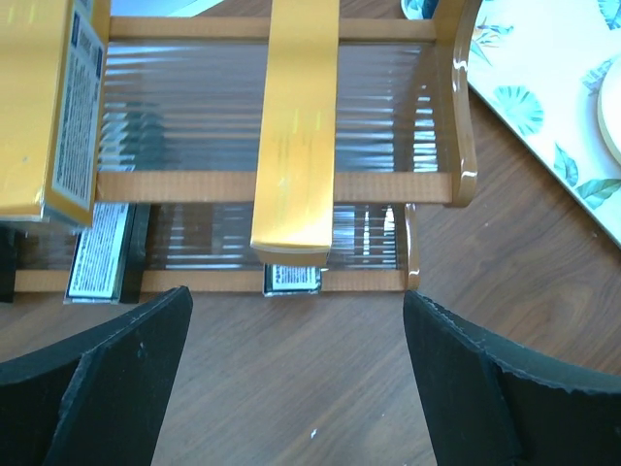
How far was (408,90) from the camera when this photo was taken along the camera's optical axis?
271 millimetres

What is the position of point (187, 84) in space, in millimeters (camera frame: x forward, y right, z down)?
(272, -94, -110)

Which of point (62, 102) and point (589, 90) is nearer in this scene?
point (62, 102)

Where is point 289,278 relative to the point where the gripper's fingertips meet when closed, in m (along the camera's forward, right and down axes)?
(0.173, -0.015, 0.011)

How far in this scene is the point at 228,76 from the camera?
0.274 m

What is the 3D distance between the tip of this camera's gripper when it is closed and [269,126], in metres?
0.098

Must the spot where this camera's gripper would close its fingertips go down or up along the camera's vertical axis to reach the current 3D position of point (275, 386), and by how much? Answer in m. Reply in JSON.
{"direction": "down", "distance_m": 0.119}

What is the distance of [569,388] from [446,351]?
45 millimetres

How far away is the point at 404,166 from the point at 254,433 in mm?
274

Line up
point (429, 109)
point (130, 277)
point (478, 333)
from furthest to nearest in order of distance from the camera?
point (130, 277)
point (429, 109)
point (478, 333)

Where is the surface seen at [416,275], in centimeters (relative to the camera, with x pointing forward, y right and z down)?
(35.1, 9.3, 3.6)

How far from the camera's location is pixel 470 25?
0.234 metres

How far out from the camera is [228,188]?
242 millimetres

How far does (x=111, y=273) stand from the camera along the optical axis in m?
0.318

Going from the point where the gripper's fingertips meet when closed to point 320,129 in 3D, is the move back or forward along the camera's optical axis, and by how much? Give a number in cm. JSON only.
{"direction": "forward", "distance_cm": 4.9}

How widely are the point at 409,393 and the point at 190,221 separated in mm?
278

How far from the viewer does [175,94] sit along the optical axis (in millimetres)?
271

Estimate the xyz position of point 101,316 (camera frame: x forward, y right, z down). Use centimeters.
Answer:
(37.2, -21.4, 7.9)

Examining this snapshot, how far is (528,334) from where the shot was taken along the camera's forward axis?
14.91 inches

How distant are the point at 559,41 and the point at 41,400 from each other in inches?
23.51

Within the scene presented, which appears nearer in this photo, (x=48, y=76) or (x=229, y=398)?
(x=48, y=76)

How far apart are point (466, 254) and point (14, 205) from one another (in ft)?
1.234

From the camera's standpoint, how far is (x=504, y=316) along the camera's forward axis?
1.255 ft

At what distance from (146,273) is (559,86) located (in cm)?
51.1

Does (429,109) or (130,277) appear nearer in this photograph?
(429,109)

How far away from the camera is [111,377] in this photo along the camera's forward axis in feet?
0.295

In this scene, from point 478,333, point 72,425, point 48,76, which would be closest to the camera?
point 72,425
